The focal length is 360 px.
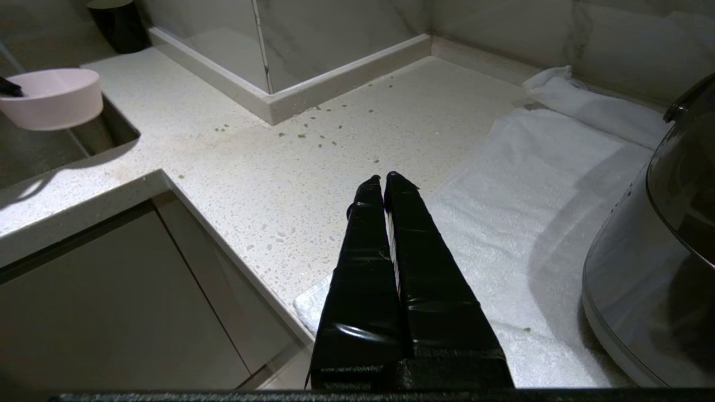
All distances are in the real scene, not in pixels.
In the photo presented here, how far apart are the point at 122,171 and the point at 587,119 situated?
668 mm

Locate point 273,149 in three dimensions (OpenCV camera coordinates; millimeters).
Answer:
(-125, -80, 537)

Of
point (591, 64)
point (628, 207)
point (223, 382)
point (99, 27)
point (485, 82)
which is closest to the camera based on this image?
point (628, 207)

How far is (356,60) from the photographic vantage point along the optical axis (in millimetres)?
662

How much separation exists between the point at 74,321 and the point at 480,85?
0.770 metres

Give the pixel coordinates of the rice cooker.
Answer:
[653, 268]

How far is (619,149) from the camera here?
49.2cm

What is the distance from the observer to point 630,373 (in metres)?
0.266

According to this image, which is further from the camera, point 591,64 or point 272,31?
point 591,64

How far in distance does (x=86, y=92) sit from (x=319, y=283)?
1.259 ft

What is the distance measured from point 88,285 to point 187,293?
0.174 m

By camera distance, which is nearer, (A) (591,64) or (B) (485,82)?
(A) (591,64)

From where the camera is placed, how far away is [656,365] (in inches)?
9.70

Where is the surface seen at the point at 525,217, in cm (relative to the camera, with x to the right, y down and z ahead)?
(19.3, 1.6, 42.0)

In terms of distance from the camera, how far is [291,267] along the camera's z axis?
383 mm

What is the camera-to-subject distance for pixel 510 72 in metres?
0.671

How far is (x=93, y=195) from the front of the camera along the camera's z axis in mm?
471

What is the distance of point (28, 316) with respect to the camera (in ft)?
1.630
